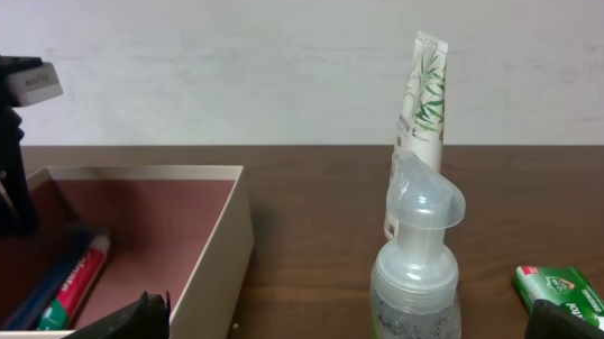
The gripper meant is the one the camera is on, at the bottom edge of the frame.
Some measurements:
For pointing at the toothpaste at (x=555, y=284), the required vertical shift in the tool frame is down.
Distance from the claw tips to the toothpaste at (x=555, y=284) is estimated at 273 mm.
